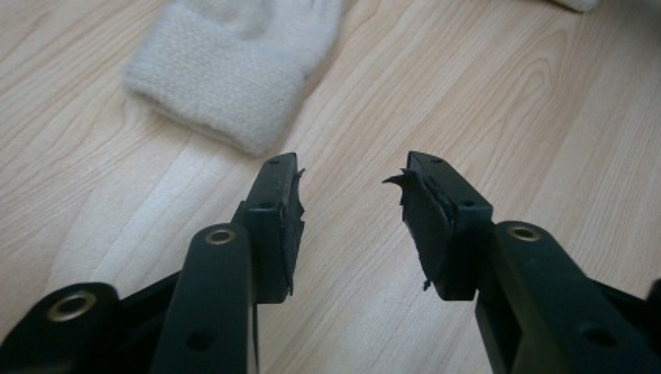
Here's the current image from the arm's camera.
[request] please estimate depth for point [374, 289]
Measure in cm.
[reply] 16.0cm.
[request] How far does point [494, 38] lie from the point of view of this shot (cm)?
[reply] 23.4cm.
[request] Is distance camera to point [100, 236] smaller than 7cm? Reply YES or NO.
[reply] NO.
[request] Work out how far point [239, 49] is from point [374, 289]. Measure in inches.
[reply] 5.3in.
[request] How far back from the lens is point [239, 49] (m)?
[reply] 0.169m.
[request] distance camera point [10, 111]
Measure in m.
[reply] 0.161m.
